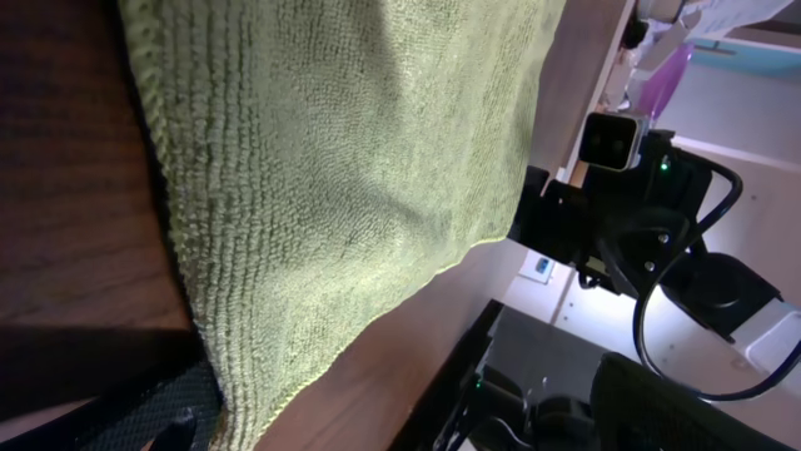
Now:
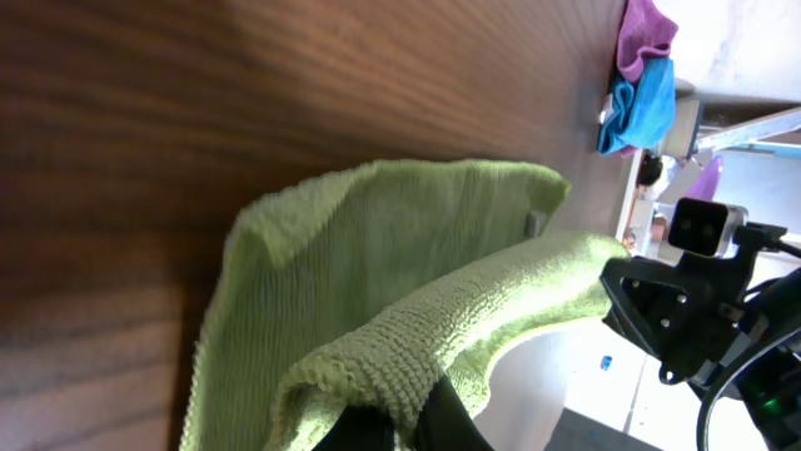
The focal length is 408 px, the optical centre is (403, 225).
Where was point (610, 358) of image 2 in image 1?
[546, 261]
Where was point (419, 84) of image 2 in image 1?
out of view
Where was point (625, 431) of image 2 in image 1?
[551, 323]
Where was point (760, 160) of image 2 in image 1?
[713, 73]
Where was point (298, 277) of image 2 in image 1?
out of view
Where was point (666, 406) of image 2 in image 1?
[589, 302]
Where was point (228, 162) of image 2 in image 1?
out of view
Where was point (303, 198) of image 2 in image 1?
out of view
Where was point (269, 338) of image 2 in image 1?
out of view
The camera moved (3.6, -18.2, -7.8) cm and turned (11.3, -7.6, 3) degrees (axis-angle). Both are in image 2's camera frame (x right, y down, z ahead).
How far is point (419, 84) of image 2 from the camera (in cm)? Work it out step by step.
Match in image 1: out of view, so can't triangulate
Estimated depth ≈ 16.7 cm
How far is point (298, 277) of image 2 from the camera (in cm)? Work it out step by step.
Match in image 1: out of view, so can't triangulate
Estimated depth ≈ 12.7 cm
